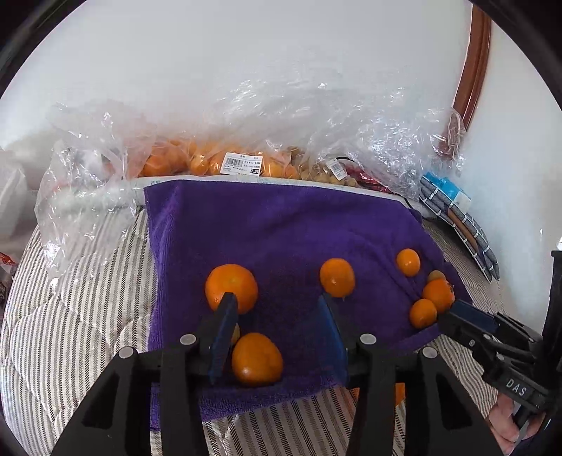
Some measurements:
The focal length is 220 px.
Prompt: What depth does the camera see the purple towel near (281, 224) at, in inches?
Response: 9.5

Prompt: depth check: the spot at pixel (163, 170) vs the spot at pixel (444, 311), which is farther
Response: spot at pixel (163, 170)

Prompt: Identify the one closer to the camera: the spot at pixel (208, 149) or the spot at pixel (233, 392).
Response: spot at pixel (233, 392)

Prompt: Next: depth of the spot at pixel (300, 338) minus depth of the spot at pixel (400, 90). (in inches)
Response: -5.5

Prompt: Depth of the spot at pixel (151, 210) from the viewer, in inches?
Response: 7.4

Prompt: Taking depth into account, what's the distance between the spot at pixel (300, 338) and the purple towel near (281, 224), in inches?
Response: 5.0

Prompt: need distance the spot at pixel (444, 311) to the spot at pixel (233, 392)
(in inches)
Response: 8.8

